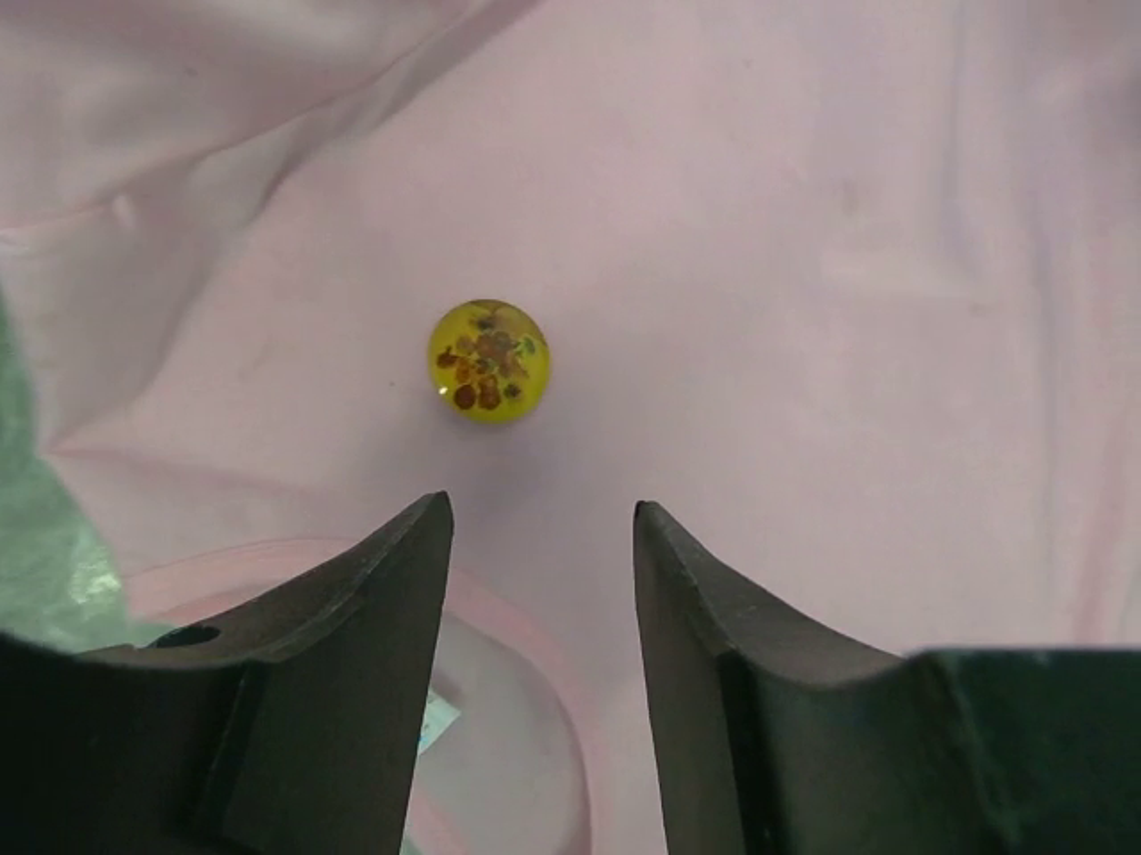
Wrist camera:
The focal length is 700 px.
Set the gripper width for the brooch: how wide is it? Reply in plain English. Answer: The true width of the brooch is 1.6 inches.
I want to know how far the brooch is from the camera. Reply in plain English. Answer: The range from the camera to the brooch is 9.3 inches.
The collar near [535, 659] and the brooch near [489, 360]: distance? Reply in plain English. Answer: Measured in 3D, the distance from the collar to the brooch is 4.3 inches.
